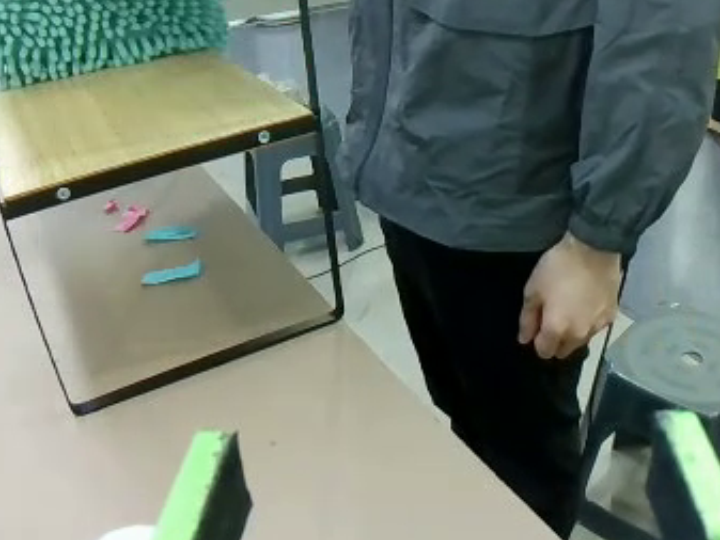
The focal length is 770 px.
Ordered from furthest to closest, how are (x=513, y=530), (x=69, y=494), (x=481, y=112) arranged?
(x=481, y=112) → (x=69, y=494) → (x=513, y=530)

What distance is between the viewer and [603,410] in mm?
1238

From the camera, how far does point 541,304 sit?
605mm

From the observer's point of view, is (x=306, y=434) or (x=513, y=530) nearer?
(x=513, y=530)

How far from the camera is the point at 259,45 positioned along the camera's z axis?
3.901 m

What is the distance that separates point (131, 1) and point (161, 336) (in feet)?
0.994

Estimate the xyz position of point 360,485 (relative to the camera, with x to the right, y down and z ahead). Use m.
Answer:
(-0.001, 0.124, 0.432)

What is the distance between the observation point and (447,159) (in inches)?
25.75

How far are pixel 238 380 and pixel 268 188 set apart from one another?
1684 mm

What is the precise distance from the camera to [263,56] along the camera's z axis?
3.858 m

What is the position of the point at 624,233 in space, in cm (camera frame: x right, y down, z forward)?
(19.6, -2.6, 54.8)

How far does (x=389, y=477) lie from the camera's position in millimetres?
436

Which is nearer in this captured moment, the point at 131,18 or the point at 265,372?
the point at 265,372

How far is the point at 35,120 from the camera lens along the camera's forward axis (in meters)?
0.533

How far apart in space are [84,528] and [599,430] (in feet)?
3.359

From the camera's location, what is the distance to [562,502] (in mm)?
949

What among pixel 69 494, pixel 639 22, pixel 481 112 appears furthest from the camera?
pixel 481 112

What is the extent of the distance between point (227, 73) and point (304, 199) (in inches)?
74.55

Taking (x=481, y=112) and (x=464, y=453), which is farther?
(x=481, y=112)

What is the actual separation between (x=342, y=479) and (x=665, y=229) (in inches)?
85.41

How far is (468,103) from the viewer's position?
2.041ft

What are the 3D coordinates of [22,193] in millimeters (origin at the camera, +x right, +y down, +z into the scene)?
(-197, -42, 419)

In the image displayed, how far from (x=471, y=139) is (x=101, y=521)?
413 millimetres
